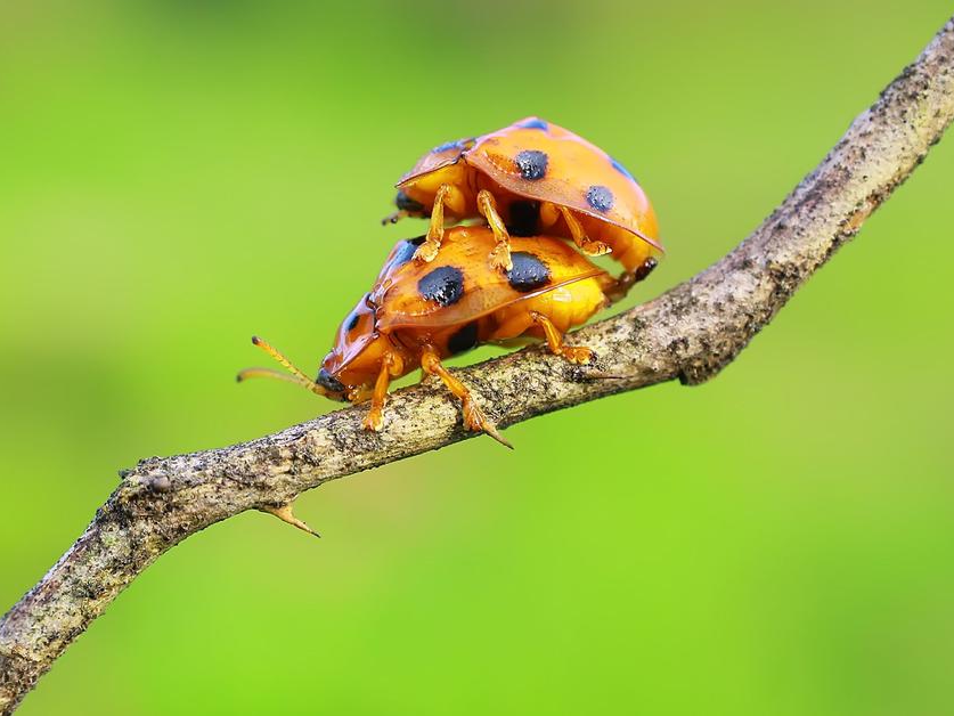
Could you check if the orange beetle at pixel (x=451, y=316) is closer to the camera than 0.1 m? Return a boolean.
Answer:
True
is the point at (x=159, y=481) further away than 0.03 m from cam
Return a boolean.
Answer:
True
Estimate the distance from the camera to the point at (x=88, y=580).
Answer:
0.054 m.
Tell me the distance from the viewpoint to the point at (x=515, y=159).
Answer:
0.059 m.
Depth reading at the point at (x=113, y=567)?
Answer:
0.054 m.
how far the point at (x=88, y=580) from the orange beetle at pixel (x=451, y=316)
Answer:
0.014 m.
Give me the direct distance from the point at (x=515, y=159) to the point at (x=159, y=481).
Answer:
0.016 m.
